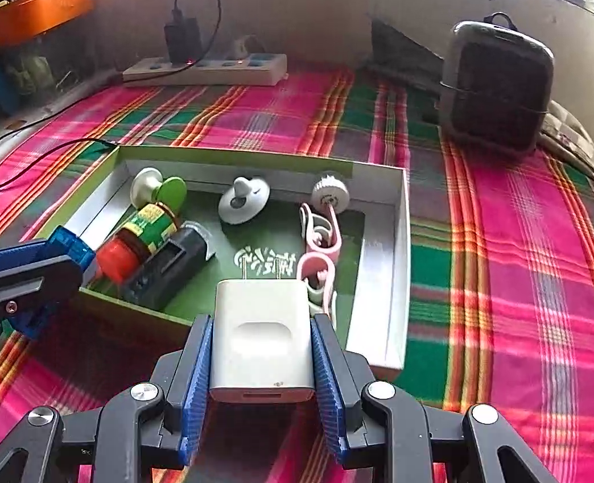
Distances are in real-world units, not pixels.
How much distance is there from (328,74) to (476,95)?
0.800 ft

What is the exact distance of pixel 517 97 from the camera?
0.899 feet

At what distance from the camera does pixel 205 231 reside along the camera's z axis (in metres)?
0.22

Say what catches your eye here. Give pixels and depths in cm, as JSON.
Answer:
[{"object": "white charger", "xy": [260, 339], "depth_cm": 10.7}]

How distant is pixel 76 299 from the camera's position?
0.18 m

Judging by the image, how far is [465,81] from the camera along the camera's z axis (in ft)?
0.95

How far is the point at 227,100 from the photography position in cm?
40.8

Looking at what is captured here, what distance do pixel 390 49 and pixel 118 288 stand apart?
46.2 cm

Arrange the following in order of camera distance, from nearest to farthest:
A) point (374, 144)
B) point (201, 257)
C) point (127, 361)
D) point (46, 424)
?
point (46, 424) < point (127, 361) < point (201, 257) < point (374, 144)

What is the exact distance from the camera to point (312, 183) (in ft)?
0.85

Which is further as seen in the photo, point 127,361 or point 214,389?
point 127,361

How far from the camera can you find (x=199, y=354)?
9.4cm

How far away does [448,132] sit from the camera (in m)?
0.34

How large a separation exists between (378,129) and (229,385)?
0.32 meters

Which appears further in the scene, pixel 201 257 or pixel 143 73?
pixel 143 73

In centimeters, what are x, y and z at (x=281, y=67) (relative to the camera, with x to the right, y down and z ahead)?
(-1.7, -24.7, 45.5)

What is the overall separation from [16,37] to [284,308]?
2.090 feet

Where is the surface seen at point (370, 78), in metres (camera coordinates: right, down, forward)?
(0.111, -0.232, 0.460)
